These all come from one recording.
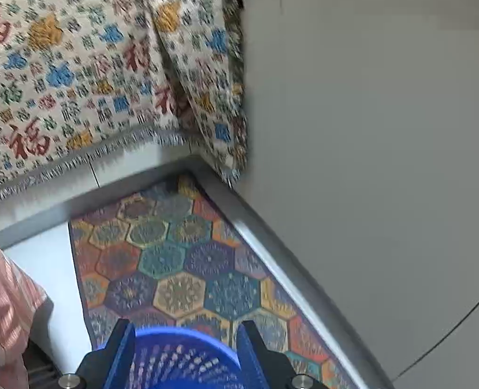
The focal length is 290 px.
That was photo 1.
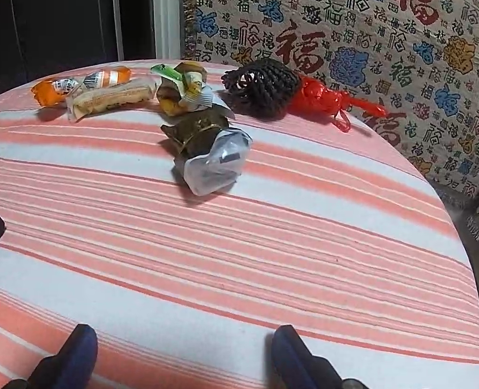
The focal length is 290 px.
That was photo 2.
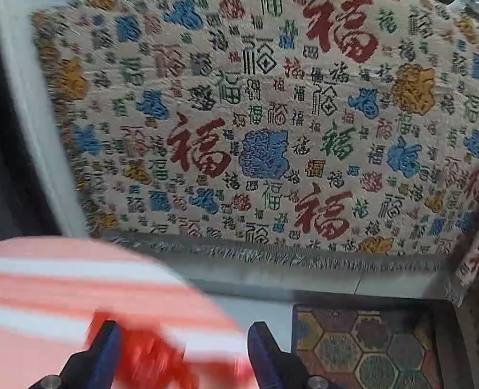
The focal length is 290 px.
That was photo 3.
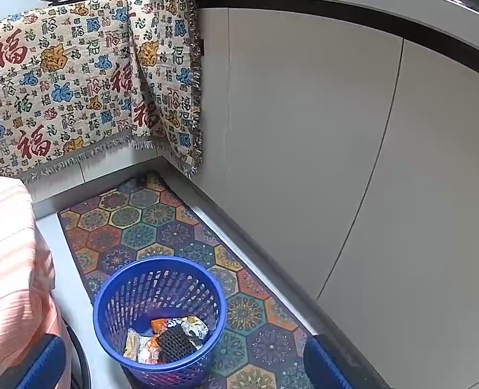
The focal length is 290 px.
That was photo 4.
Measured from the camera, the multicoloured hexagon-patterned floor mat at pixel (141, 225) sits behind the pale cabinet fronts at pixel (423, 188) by 24.2 inches.
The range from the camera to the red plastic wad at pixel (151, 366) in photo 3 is 6.1 inches.
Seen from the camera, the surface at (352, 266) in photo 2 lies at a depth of 6.1 inches.
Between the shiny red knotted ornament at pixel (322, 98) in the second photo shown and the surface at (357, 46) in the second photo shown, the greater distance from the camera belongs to the surface at (357, 46) in the second photo shown.
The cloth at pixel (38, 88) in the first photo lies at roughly 23.1 inches from the camera.
